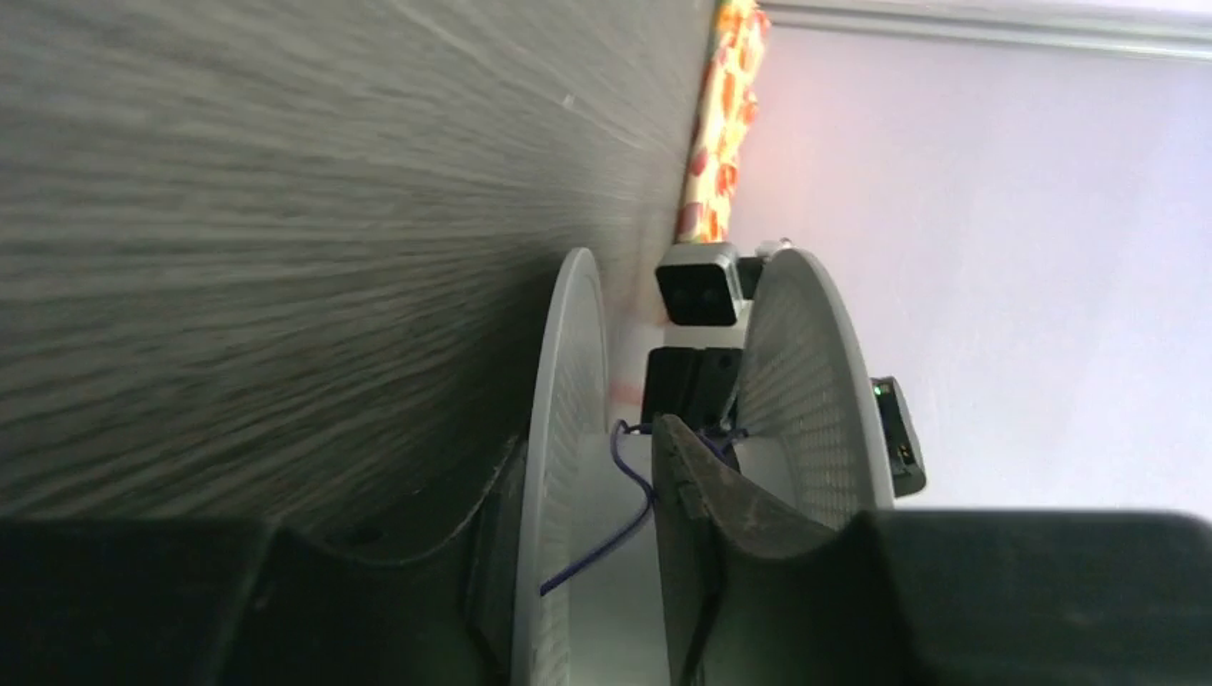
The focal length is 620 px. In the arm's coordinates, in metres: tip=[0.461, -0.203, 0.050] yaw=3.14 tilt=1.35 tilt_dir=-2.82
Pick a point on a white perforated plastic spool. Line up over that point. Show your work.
White perforated plastic spool: at (805, 396)
Spot straight below the gripper: (475, 402)
Error right in the picture ≈ 0.053 m
Error up in the picture ≈ -0.021 m
Picture right, in the arm's axes = (cos(yaw), sin(yaw)) = (cos(3.14), sin(3.14)) = (-1.000, 0.002)
Picture up, in the arm's axes = (-sin(yaw), cos(yaw)) = (-0.002, -1.000)
Move = error right · picture right + error up · picture up = 0.053 · (-1.000, 0.002) + (-0.021) · (-0.002, -1.000) = (-0.053, 0.021) m
Target = tip + move = (0.461, -0.203) + (-0.053, 0.021) = (0.408, -0.182) m
Distance to move = √((-0.053)² + 0.021²) = 0.057 m
Lined up to begin with (within 0.02 m)? 0.057 ≥ 0.02, so no
